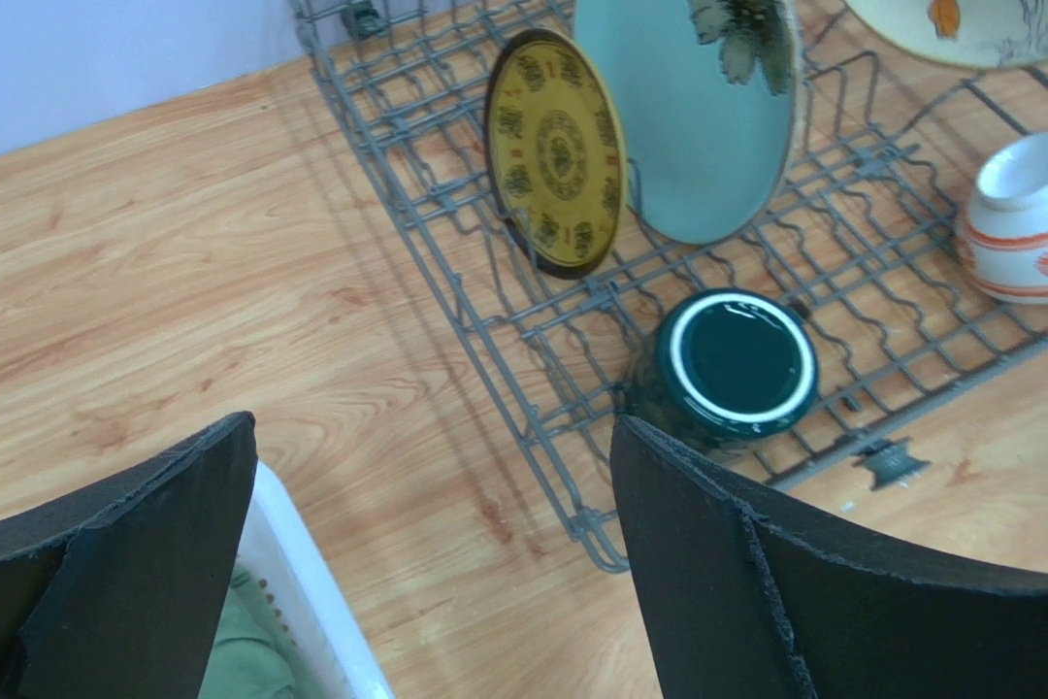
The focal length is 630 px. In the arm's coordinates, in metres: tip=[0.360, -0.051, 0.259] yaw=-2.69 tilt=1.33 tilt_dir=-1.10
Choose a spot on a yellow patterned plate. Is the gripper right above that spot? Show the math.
Yellow patterned plate: pixel (549, 119)
Where the gripper would land: (469, 570)
Error right in the image ≈ 0.058 m
Error up in the image ≈ 0.259 m
Image right, in the arm's axes = (cos(yaw), sin(yaw)) = (cos(-2.69), sin(-2.69)) = (-0.900, -0.436)
Image up, in the arm's axes = (-sin(yaw), cos(yaw)) = (0.436, -0.900)
Move = error right · image right + error up · image up = 0.058 · (-0.900, -0.436) + 0.259 · (0.436, -0.900) = (0.061, -0.258) m
New position = tip + move = (0.360, -0.051) + (0.061, -0.258) = (0.421, -0.309) m
Length of the move = √(0.061² + (-0.258)²) = 0.265 m
Lined up (within 0.02 m)? 0.265 ≥ 0.02, so no
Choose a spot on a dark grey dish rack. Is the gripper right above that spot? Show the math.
Dark grey dish rack: pixel (842, 250)
Where the gripper would land: (469, 570)
Error right in the image ≈ 0.266 m
Error up in the image ≈ 0.212 m
Image right, in the arm's axes = (cos(yaw), sin(yaw)) = (cos(-2.69), sin(-2.69)) = (-0.900, -0.436)
Image up, in the arm's axes = (-sin(yaw), cos(yaw)) = (0.436, -0.900)
Move = error right · image right + error up · image up = 0.266 · (-0.900, -0.436) + 0.212 · (0.436, -0.900) = (-0.147, -0.307) m
New position = tip + move = (0.360, -0.051) + (-0.147, -0.307) = (0.213, -0.358) m
Length of the move = √((-0.147)² + (-0.307)²) = 0.340 m
Lined up (within 0.02 m)? 0.340 ≥ 0.02, so no
